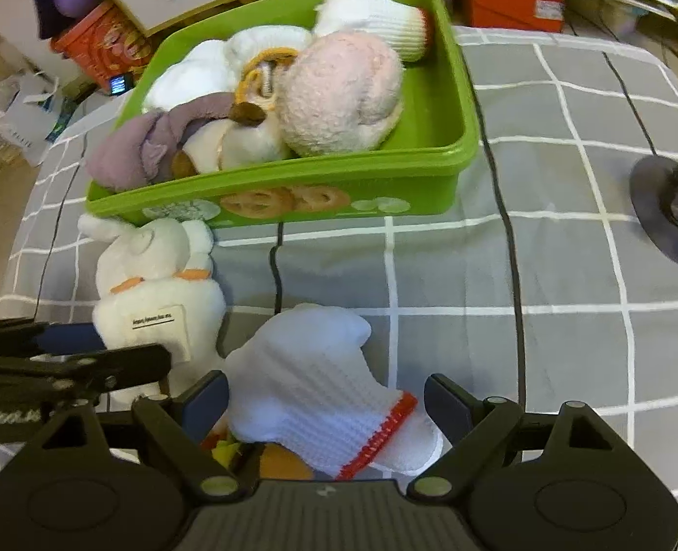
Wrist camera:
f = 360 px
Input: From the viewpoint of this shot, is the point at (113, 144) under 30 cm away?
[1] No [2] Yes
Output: [2]
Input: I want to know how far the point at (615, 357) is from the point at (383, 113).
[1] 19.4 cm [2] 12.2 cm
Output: [1]
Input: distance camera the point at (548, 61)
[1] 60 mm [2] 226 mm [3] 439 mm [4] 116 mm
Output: [2]
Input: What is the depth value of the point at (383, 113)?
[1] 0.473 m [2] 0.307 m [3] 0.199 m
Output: [3]
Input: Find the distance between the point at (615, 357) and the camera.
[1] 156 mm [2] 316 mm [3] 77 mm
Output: [1]
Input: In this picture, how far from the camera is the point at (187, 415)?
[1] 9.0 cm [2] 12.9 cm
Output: [1]
